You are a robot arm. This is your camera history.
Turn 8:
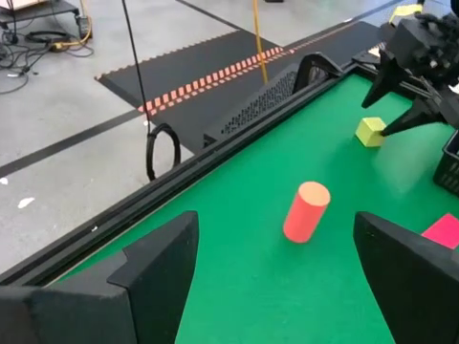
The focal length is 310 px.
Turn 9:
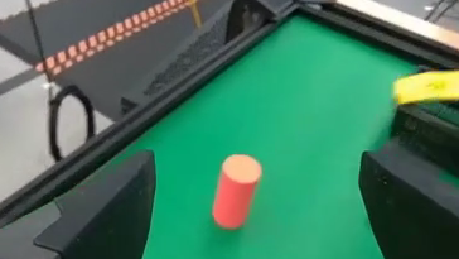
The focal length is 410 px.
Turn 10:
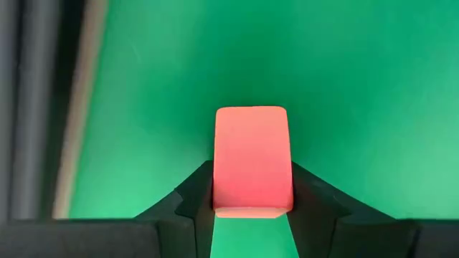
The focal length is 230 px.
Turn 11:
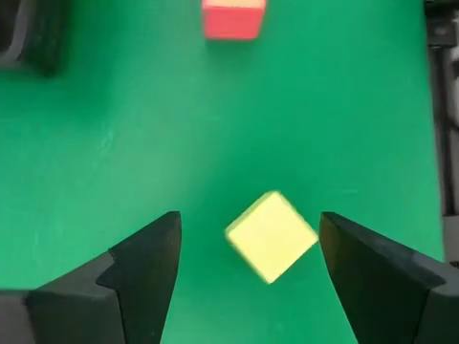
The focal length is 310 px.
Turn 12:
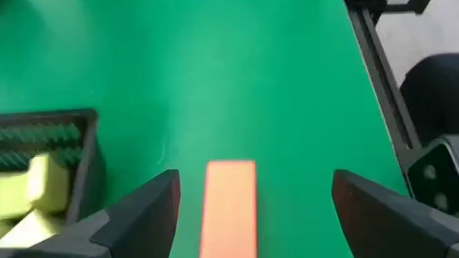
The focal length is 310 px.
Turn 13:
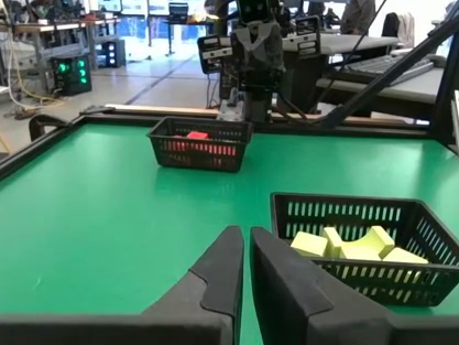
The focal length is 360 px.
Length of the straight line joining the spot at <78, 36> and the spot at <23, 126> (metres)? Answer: 1.748 m
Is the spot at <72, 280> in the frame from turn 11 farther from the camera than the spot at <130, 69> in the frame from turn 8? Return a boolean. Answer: false
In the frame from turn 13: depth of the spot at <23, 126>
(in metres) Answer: 3.292 m
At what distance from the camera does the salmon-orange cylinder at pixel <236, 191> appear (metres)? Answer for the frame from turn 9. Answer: 0.321 m
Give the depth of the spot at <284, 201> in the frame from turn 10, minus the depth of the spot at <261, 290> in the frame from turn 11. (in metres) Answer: -0.090 m
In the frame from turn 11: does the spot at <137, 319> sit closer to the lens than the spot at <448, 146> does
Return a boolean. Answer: true
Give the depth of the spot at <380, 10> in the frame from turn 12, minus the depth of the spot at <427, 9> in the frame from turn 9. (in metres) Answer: -2.524 m
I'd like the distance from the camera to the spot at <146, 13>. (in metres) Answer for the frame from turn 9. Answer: 2.232 m
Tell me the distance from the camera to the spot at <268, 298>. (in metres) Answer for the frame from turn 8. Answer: 0.267 m
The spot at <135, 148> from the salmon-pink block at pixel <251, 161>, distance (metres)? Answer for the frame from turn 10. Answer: 0.058 m
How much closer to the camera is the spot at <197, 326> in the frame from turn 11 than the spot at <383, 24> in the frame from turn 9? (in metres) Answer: 0.488 m
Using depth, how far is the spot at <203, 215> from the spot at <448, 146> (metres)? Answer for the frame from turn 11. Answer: 0.157 m
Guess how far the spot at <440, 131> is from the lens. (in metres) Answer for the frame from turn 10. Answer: 0.101 m
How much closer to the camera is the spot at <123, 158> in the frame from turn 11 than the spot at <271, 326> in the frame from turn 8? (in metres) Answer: 0.077 m
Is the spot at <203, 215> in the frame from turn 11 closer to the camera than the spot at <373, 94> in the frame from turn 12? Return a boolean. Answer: true
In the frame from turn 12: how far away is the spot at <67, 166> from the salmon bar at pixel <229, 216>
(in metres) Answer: 0.125 m
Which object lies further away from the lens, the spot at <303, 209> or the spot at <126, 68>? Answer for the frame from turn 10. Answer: the spot at <126, 68>
